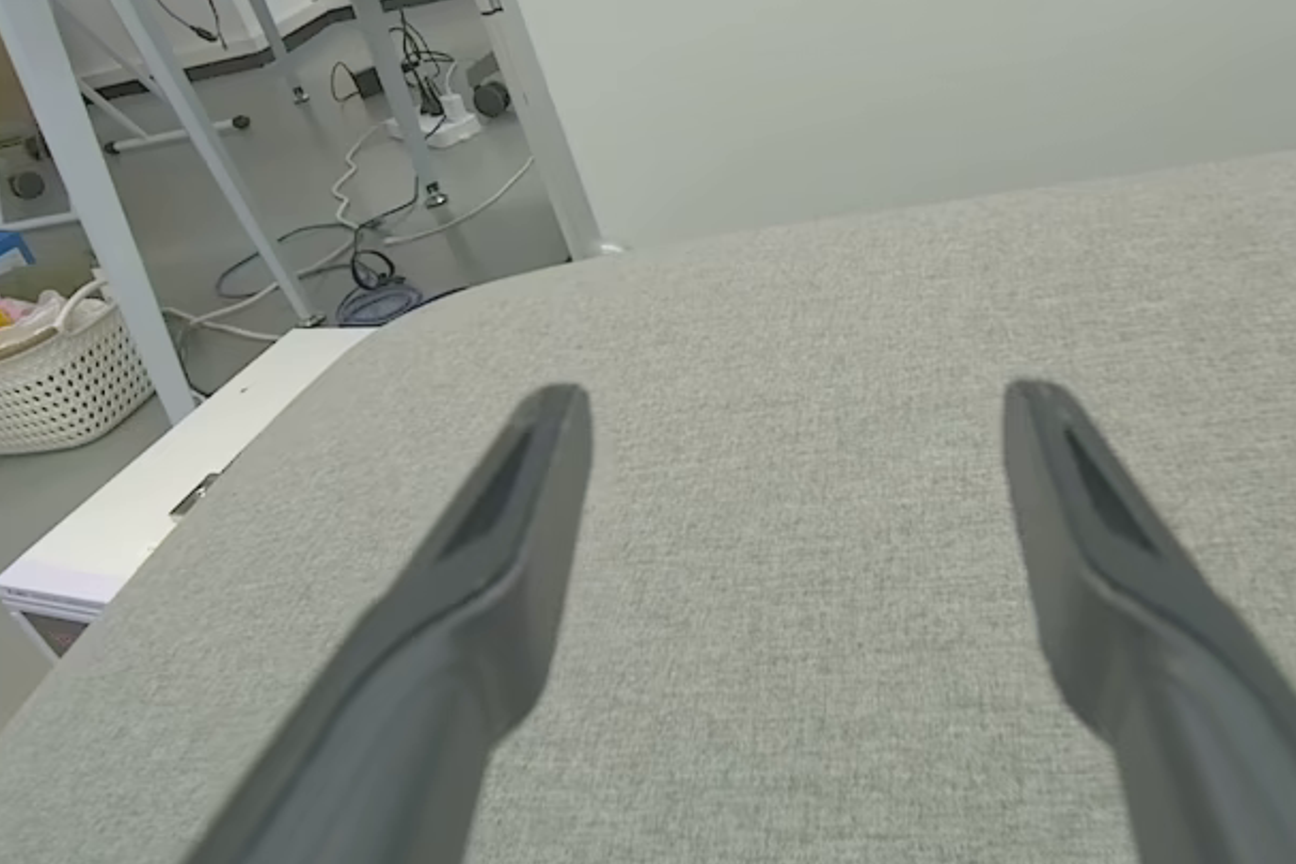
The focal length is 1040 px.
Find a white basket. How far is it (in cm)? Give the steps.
Position in the image: (45, 395)
Endpoints: (13, 350), (51, 449)
Span in pixels = √((51 − 13)² + (449 − 350)²) = 106 px
Actual span ≈ 13.2 cm
Depth = focal length × actual span / span in pixels = 1040 × 13.2 / 106 = 129.5 cm
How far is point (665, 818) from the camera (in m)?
0.228
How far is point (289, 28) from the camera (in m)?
2.880
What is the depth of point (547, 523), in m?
0.090
